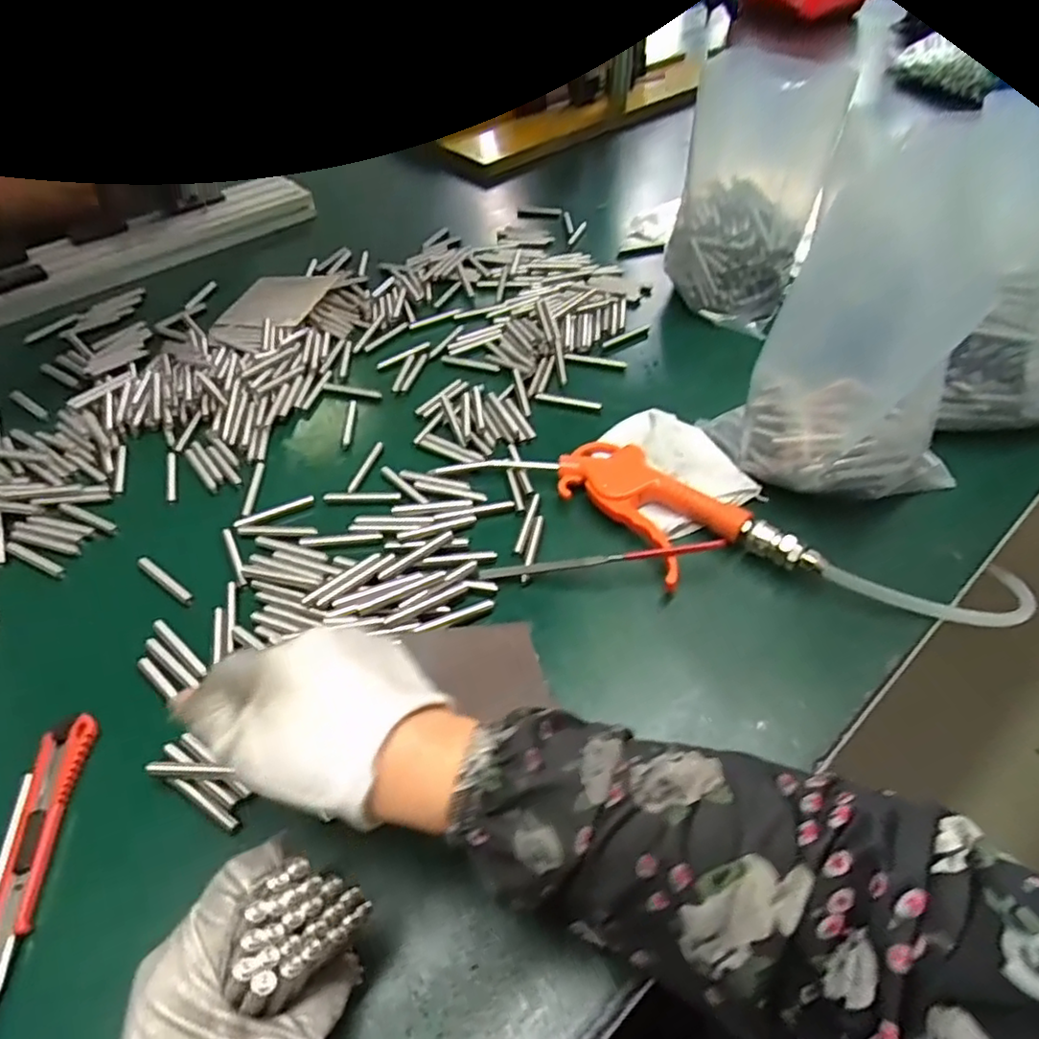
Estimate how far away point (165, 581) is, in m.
0.446
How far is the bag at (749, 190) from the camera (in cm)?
61.8
